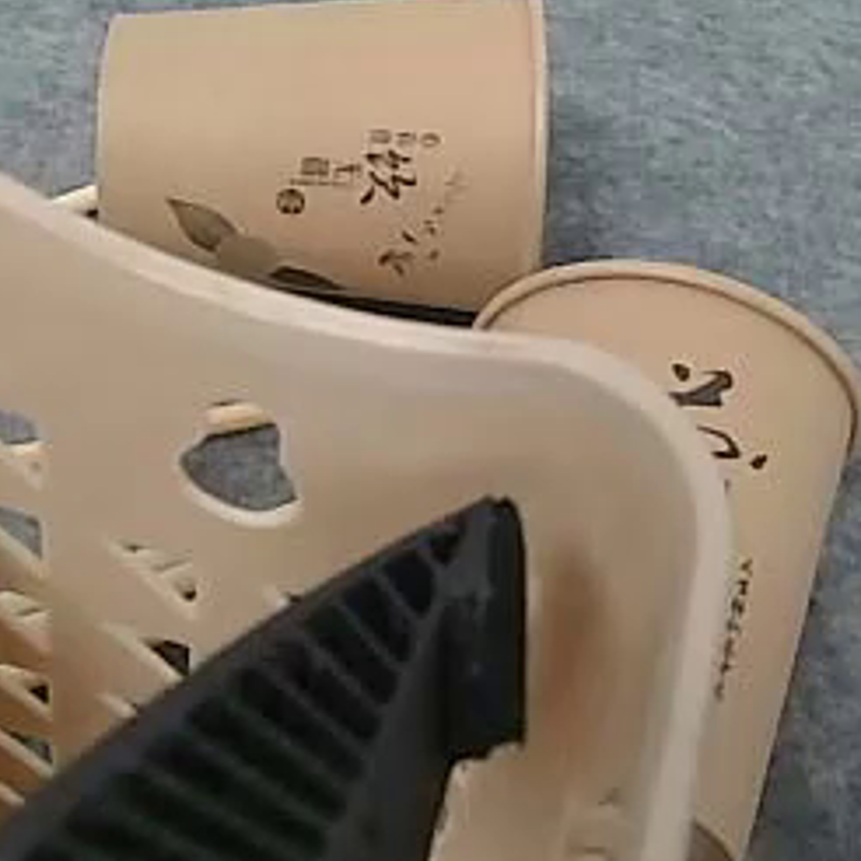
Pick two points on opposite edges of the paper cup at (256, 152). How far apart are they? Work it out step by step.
Real size ≈ 9.6 cm
Opposite edges: (98, 157), (546, 143)
Size in pixels = √((546 − 98)² + (157 − 143)²) = 448 px
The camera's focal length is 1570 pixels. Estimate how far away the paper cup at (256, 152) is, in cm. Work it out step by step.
Depth = focal length × real size / size in pixels = 1570 × 9.6 / 448 = 33.6 cm
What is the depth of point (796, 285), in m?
0.377
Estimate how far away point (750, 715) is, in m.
0.270
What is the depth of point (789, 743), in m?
0.290
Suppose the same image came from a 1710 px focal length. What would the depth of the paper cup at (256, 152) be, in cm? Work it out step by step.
Depth = focal length × real size / size in pixels = 1710 × 9.6 / 448 = 36.6 cm
